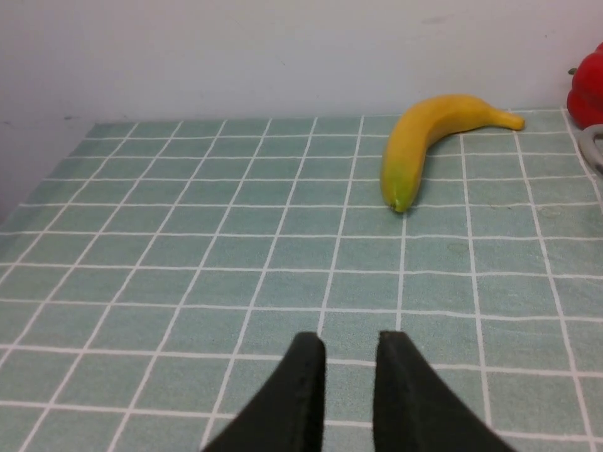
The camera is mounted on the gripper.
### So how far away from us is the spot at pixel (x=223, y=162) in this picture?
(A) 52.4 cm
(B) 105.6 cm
(A)

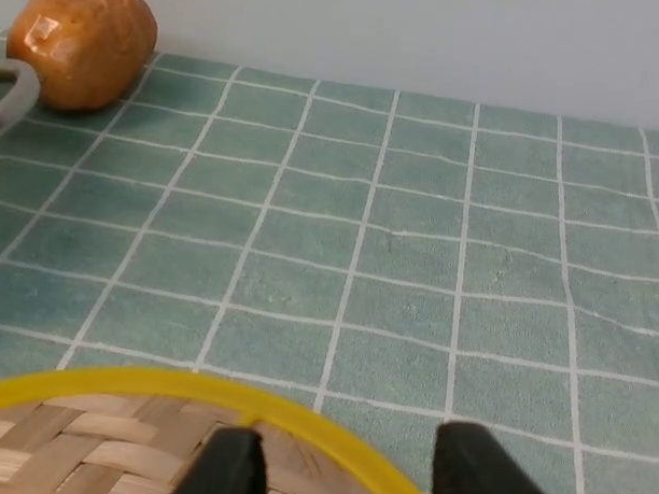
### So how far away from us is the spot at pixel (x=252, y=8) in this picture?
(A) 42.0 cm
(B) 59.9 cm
(B)

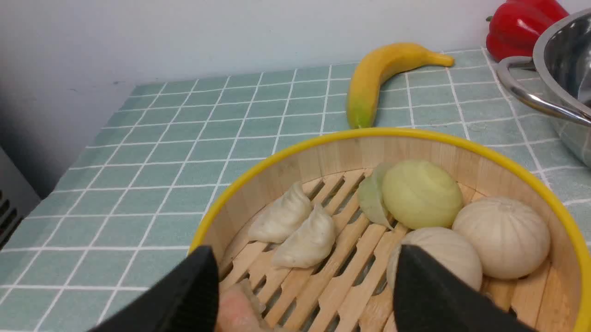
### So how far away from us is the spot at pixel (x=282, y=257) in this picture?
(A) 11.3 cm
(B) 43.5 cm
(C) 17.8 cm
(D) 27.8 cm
(D)

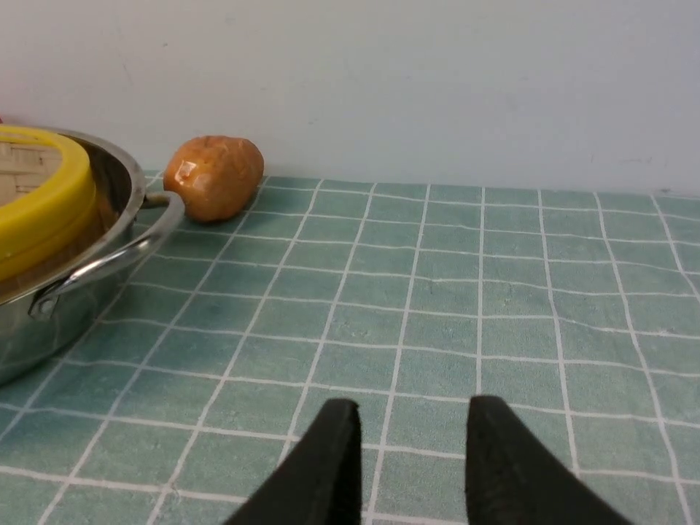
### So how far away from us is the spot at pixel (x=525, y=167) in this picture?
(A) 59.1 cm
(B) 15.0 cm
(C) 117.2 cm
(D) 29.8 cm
(A)

